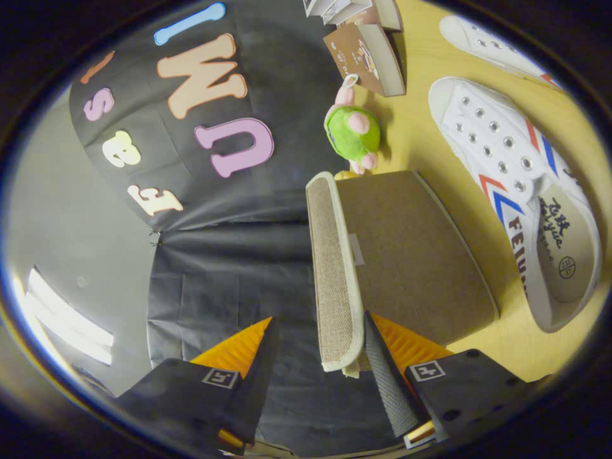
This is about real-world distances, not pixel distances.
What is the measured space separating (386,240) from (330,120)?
0.322 meters

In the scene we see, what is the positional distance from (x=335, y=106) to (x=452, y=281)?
0.432m

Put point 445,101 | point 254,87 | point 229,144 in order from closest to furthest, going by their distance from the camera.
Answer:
point 445,101, point 254,87, point 229,144

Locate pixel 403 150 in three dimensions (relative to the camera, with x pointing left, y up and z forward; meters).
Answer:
(-0.174, 0.169, 0.329)

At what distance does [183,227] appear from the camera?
1.332 metres

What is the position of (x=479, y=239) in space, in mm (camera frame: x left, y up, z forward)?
(-206, -11, 187)

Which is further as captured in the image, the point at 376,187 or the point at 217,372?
the point at 376,187

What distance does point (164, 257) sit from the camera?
118.8 cm

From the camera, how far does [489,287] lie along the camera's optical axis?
0.165m

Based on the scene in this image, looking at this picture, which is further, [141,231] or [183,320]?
[141,231]

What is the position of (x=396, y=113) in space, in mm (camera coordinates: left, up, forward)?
(-158, 244, 296)

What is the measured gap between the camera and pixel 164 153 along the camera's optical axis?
81.0cm

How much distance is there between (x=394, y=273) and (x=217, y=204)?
1178 millimetres

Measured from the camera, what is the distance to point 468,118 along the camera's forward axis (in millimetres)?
100

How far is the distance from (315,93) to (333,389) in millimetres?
1367

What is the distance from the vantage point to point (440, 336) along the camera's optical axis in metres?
0.136

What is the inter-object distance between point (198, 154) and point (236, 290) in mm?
790

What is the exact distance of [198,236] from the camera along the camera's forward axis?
123.1cm

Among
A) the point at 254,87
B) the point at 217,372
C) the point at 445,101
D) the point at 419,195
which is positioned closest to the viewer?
the point at 217,372

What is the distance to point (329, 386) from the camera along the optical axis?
633 millimetres

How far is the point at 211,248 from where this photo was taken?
1.156 metres

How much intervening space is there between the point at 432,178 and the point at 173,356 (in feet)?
4.670

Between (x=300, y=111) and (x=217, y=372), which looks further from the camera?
(x=300, y=111)
